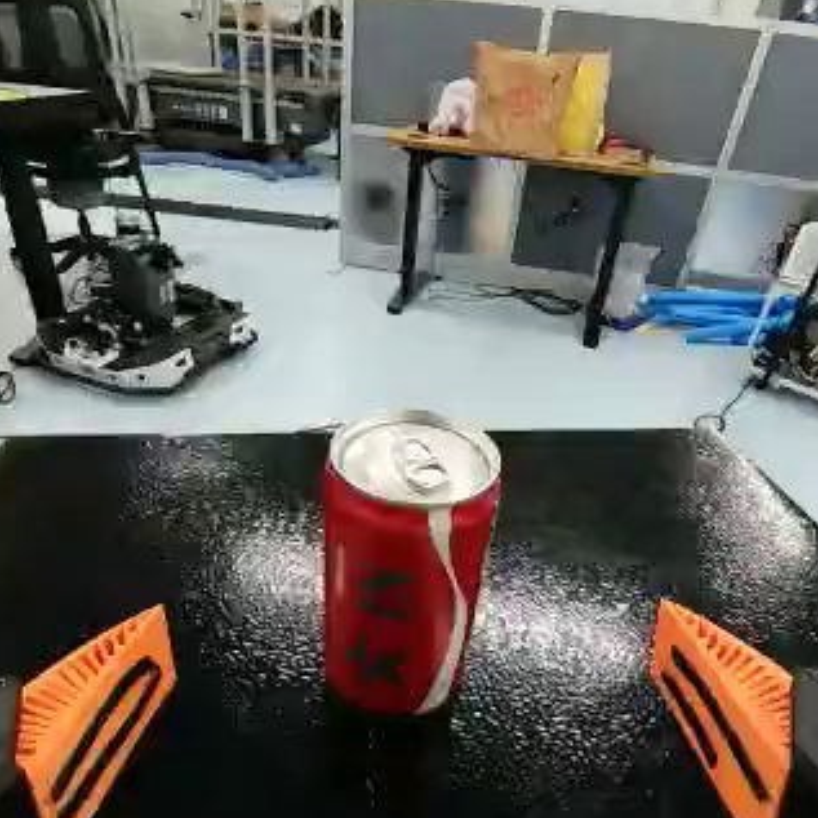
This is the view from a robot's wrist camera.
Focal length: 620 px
Q1. Can you tell whether the red can is broader than 0.87 inches?
A1. Yes

Q2. longest dimension the red can
A rough figure will do. Write numbers in words.
A2. Four inches

Q3. Find the distance between the small table and the red can. A rough figure will do. Write numbers in words.
A3. Ninety-one inches

